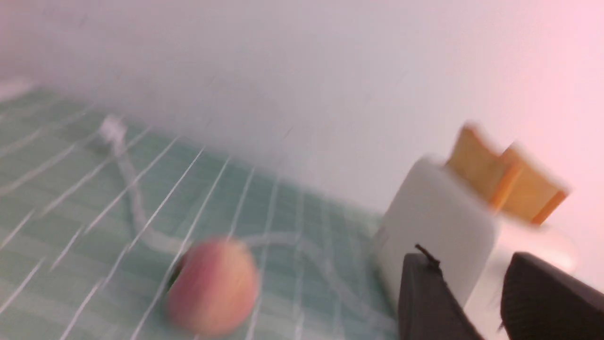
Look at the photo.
In this image, the depth of the spot at pixel column 527, row 259 is roughly 0.11 metres.
The nearer to the camera, of the spot at pixel column 535, row 30 and the spot at pixel column 555, row 283, is the spot at pixel column 555, row 283.
In the real scene, the spot at pixel column 555, row 283 and the spot at pixel column 99, row 82 are separated by 0.81 metres, point to point.
The spot at pixel column 12, row 56 has a depth from the camera of 0.75 metres.
The image puts the spot at pixel column 258, row 47 at a depth of 0.73 metres.
